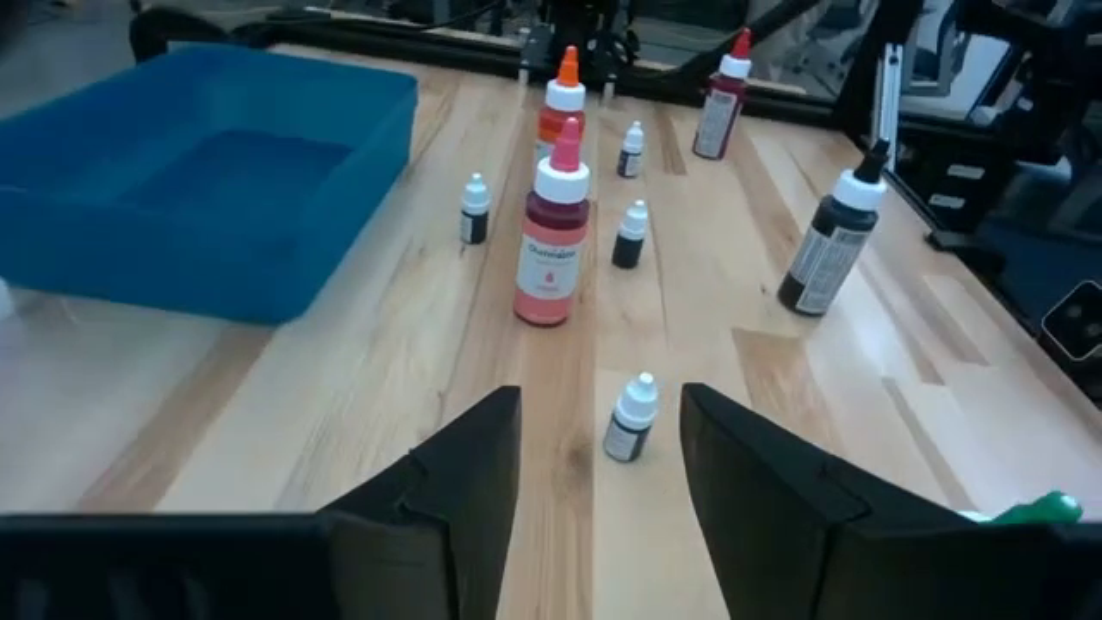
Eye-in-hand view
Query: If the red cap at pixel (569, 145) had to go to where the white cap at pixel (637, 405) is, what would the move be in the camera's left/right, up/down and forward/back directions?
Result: 3.0 cm to the right, then 12.6 cm down, then 3.2 cm back.
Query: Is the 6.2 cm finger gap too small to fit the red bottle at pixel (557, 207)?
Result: No.
